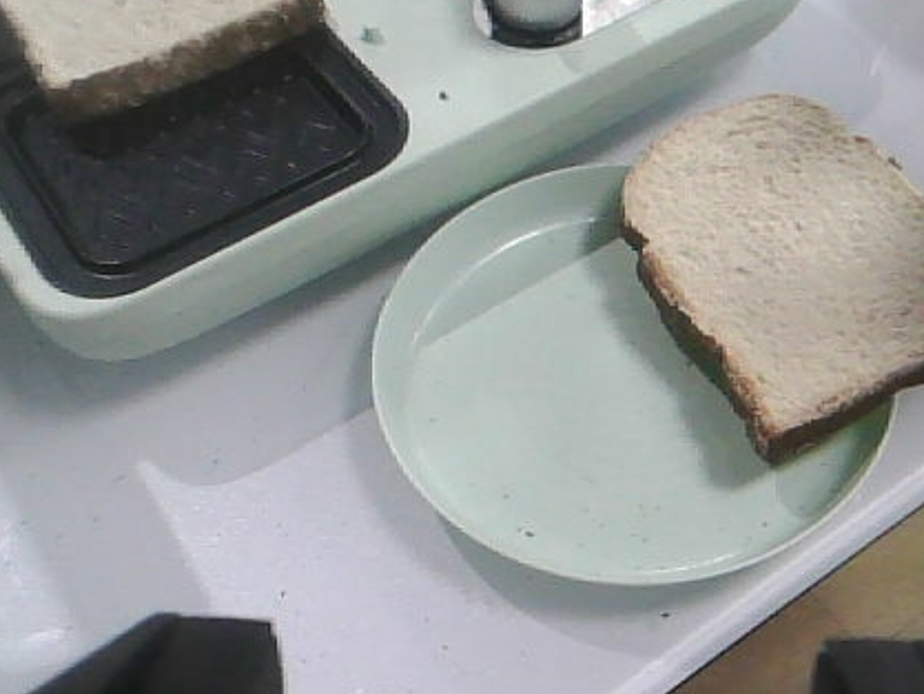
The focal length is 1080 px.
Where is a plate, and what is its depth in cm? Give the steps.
Location: (546, 413)
Edge pixels: (423, 246), (773, 552)
Apparent size = sqrt((773 - 423)**2 + (552 - 246)**2) = 465 px
True size ~ 17.2 cm
Distance = focal length * true size / apparent size = 1080 * 17.2 / 465 = 39.9 cm
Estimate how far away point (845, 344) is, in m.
0.363
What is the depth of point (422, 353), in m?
0.400
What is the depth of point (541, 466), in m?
0.379
